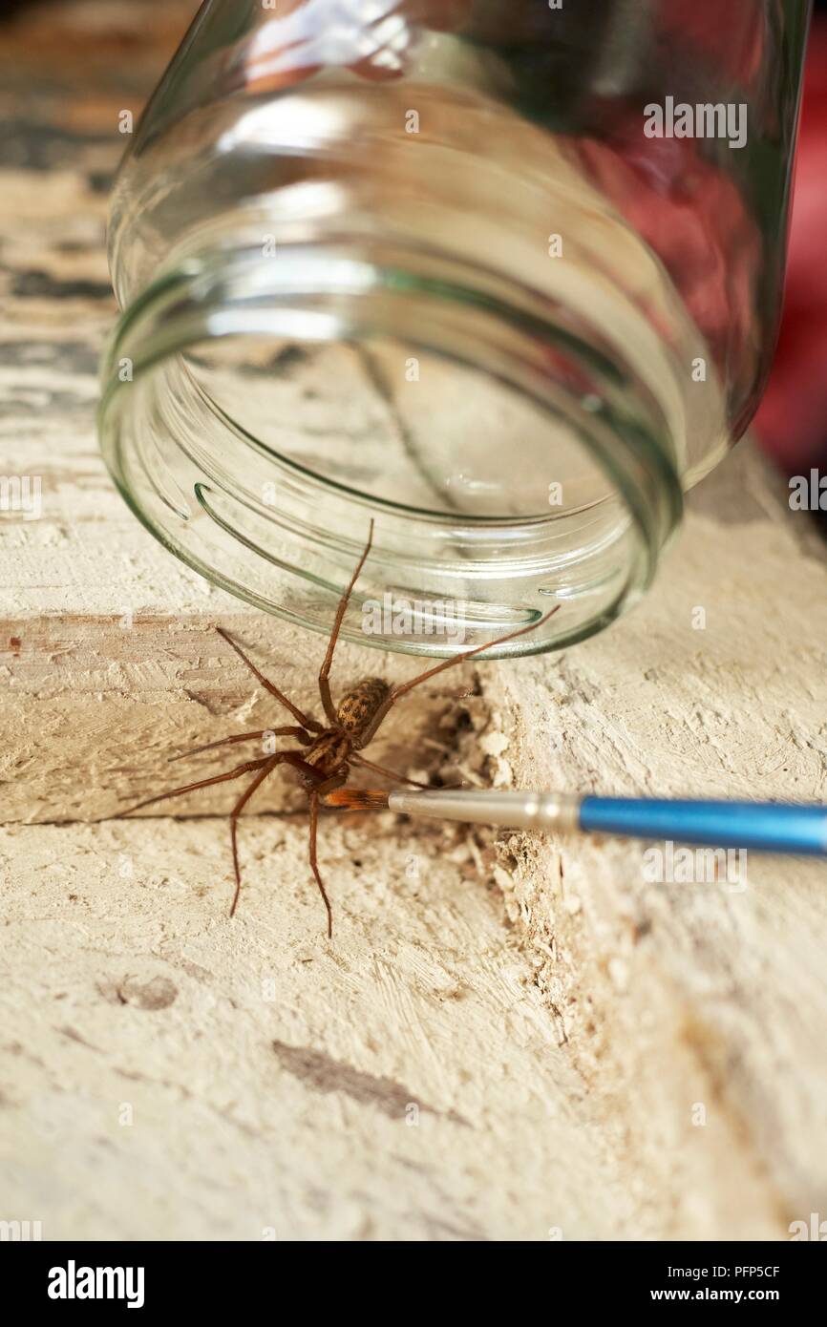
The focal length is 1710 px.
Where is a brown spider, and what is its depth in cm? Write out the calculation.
Position in the image: (324, 741)
Edge pixels: (232, 829), (559, 605)
Size in the image = √((559 - 232)² + (829 - 605)²) = 396 px
Actual size ≈ 4.3 cm
Distance = focal length × actual size / size in the image = 1710 × 4.3 / 396 = 18.6 cm
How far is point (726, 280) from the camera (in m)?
0.170
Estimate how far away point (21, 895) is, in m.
0.167
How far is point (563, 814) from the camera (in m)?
0.157
